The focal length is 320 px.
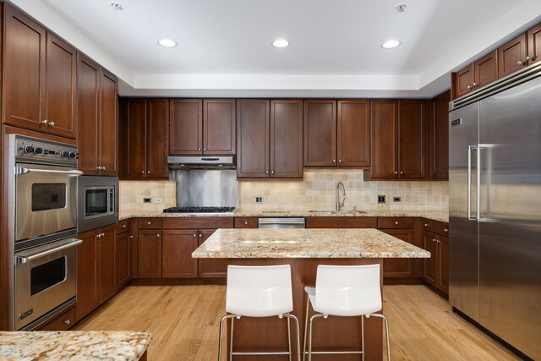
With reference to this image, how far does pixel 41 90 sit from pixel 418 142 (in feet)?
13.4

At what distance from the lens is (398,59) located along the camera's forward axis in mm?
3326

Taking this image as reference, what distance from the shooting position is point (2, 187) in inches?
77.5

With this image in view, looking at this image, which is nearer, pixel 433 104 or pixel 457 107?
pixel 457 107

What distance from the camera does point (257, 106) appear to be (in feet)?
13.6

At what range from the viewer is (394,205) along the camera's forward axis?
4535 mm

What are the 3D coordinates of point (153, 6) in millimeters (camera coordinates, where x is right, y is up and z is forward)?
(-867, 1289, 2338)

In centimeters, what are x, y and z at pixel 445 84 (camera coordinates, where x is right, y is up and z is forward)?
(199, 110, 361)

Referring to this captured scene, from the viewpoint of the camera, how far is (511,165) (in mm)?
2305

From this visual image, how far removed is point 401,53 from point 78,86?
304 cm

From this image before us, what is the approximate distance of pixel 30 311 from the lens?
6.93 ft

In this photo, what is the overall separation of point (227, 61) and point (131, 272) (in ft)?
8.98

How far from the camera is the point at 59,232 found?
2.41 meters

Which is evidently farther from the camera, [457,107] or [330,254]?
[457,107]

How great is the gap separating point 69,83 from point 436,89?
3.84 meters

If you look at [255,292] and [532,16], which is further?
[532,16]

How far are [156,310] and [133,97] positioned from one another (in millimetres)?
2664

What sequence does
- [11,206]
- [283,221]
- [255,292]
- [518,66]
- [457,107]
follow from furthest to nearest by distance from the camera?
[283,221] > [457,107] > [518,66] > [11,206] > [255,292]

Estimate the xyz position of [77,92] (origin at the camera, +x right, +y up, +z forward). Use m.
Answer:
(-1.64, 0.75, 2.69)

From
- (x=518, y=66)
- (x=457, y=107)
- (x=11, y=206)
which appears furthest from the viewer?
(x=457, y=107)

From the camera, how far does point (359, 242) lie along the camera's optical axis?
6.84 ft

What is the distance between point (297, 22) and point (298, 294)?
210cm

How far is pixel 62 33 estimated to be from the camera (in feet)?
8.25
